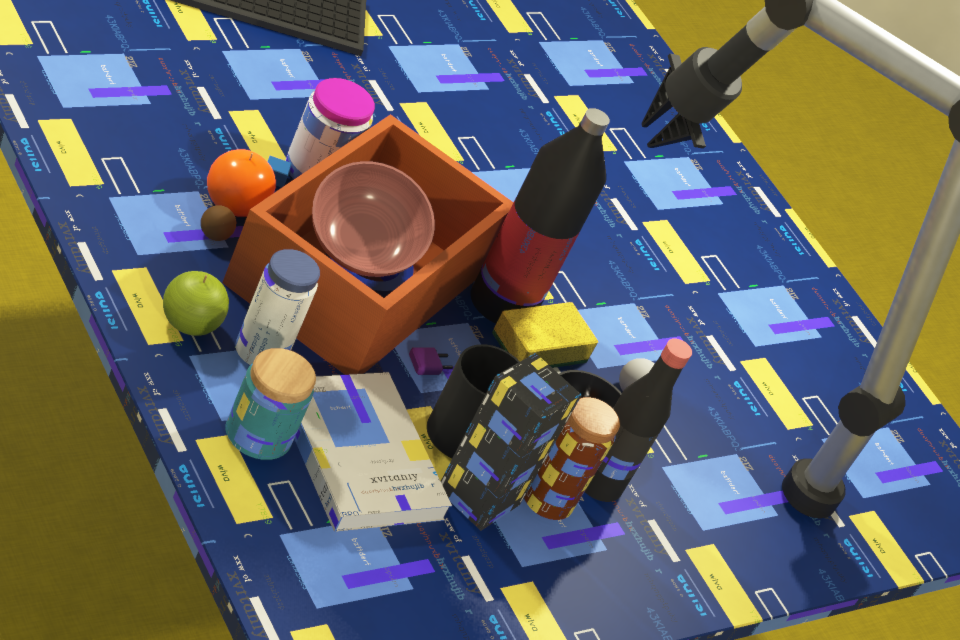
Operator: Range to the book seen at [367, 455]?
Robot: 2.27 meters
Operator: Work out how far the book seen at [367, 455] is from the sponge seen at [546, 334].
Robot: 0.34 meters
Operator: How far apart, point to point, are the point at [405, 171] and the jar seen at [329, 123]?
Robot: 0.12 meters
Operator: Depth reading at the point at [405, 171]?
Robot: 2.58 meters
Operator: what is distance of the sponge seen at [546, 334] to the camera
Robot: 2.51 meters
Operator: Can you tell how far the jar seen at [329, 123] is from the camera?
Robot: 2.53 meters
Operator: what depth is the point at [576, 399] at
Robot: 2.21 meters
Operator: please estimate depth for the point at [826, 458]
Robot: 2.46 meters
